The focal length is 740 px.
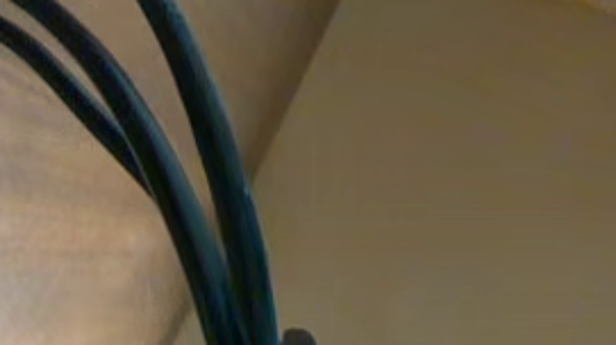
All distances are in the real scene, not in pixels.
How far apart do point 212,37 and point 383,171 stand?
40.1 centimetres

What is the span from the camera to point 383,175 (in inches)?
38.01

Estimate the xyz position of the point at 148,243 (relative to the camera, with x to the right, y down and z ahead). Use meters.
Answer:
(-0.152, 0.067, 0.710)

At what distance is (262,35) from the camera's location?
0.75 m

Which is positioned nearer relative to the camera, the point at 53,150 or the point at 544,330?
the point at 53,150

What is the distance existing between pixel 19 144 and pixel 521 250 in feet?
2.21

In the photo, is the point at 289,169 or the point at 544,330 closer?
the point at 544,330

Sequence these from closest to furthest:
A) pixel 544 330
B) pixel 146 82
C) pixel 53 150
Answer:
pixel 53 150 < pixel 146 82 < pixel 544 330

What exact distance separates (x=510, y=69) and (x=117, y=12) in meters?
0.63

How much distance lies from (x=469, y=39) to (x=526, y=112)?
0.12 meters

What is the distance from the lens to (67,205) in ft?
1.69

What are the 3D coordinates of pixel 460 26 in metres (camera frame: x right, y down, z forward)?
(0.202, -0.196, 0.978)

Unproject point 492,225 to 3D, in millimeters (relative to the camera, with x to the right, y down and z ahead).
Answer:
(229, 65, 940)

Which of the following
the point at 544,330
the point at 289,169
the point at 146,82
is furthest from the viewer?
the point at 289,169

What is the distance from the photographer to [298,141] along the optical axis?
98.7 cm

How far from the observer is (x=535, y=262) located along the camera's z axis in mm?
928

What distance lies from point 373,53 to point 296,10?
198 mm

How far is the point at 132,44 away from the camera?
19.53 inches

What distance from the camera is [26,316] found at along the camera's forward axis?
0.54m

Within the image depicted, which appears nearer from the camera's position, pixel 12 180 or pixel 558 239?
pixel 12 180

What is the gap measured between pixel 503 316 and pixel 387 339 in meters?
0.14

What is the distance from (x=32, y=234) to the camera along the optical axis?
0.49 metres

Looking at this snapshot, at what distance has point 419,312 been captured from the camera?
3.085ft
